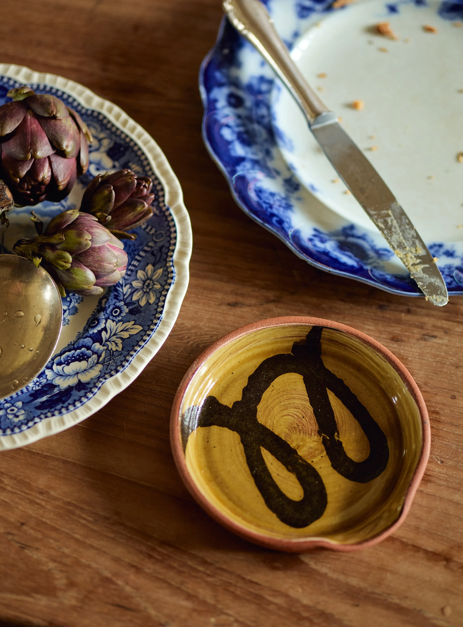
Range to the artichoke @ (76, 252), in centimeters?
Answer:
The artichoke @ (76, 252) lies at roughly 40.5 centimeters from the camera.
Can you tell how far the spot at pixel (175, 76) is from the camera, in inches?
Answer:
The spot at pixel (175, 76) sits 22.2 inches from the camera.
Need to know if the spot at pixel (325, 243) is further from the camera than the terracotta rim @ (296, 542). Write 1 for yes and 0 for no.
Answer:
1
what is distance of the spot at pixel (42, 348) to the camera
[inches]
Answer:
The spot at pixel (42, 348) appears at a camera distance of 16.3 inches.
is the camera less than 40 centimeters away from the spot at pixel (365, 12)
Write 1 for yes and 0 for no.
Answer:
0
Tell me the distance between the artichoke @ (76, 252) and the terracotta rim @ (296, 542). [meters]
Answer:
Taking depth into account, the artichoke @ (76, 252) and the terracotta rim @ (296, 542) are 0.205 meters apart.
